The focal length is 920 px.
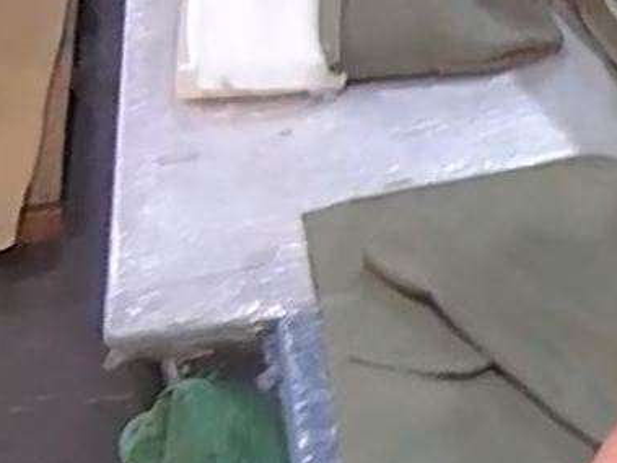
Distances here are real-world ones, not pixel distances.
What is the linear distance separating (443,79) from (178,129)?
404mm

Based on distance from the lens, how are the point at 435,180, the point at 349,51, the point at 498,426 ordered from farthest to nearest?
1. the point at 349,51
2. the point at 435,180
3. the point at 498,426

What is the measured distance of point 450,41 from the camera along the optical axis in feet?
4.62

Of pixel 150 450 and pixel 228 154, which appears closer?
pixel 150 450

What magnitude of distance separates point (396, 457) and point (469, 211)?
333mm

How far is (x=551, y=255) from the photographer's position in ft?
3.59

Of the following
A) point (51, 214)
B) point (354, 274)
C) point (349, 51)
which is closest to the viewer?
point (354, 274)

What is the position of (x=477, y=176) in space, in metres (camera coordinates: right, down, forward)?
(0.230, -0.074, 1.237)

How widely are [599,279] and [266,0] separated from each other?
2.223 feet

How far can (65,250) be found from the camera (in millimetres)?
2112

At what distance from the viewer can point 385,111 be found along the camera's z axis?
4.434ft

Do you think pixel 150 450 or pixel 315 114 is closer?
pixel 150 450

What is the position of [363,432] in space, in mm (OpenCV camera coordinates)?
(60, 207, 990)

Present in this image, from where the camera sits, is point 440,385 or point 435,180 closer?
point 440,385

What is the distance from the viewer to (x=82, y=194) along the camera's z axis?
7.271 feet

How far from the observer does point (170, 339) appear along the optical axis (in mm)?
1134

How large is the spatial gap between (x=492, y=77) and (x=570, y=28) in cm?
19.4

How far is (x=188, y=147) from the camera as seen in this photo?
1341 millimetres

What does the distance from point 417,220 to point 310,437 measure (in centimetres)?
30.2

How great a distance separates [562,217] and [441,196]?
0.16 metres

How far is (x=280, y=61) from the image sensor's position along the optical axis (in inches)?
53.26

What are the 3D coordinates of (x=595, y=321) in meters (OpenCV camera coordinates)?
(0.323, 0.102, 1.028)

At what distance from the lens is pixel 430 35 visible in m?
1.41
